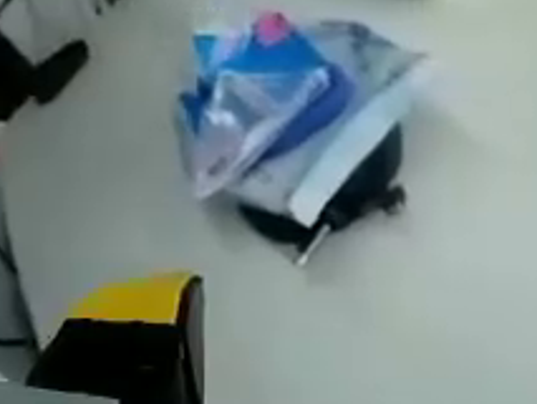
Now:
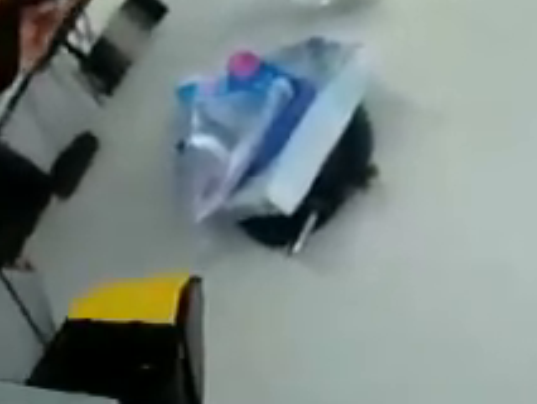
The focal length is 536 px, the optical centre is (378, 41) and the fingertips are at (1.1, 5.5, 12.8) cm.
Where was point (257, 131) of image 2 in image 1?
[282, 117]
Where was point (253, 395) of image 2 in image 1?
[246, 394]
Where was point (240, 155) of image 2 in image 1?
[258, 137]
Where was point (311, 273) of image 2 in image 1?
[318, 283]
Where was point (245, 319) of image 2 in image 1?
[243, 315]
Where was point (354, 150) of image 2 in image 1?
[383, 163]
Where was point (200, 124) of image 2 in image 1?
[222, 99]
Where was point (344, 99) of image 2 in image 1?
[385, 113]
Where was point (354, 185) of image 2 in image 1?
[377, 201]
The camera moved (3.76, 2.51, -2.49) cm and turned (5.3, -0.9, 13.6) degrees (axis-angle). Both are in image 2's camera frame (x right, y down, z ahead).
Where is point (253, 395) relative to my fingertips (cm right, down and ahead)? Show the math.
Match in image 1: (246, 394)
Lens distortion: too large to triangulate
Depth by eye ~ 22.5 cm
Right of the camera ~ -6.4 cm
Down from the camera ~ 18.1 cm
Offset = (right, down, depth) - fingertips = (-6.4, 18.1, 22.5) - (1.1, 5.5, 12.8) = (-7.5, 12.6, 9.7) cm
Between the fingers? no
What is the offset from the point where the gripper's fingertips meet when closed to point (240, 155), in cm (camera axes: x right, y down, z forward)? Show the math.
Match in image 1: (258, 137)
Lens distortion: small
Without the rotation = (258, 137) rotated by (-5.3, 0.9, -13.6) degrees = (296, 214)
Disparity in y = 214 - 155 = 59 px
Pixels from centre = 214 - 41 = 173 px
Depth = (focal length * move down - pixels from centre * move ahead) / disparity = (536 * 2.51 - 173 * (-2.49)) / 59 = (1345.36 - (-430.77)) / 59 = 1776.13 / 59 = 30.1 cm
Right of the camera ~ -8.1 cm
Down from the camera ~ 6.7 cm
Offset = (right, down, depth) - fingertips = (-8.1, 6.7, 30.1) - (1.1, 5.5, 12.8) = (-9.2, 1.2, 17.3) cm
Between the fingers? no
